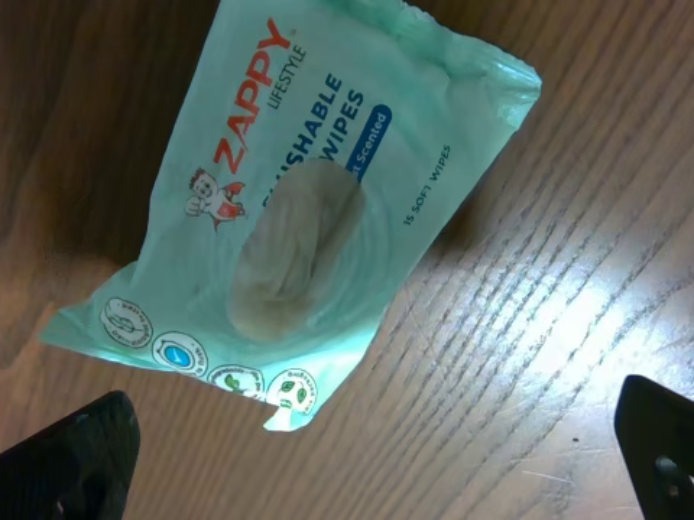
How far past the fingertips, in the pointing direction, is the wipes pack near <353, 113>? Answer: The wipes pack near <353, 113> is 1.5in ahead.
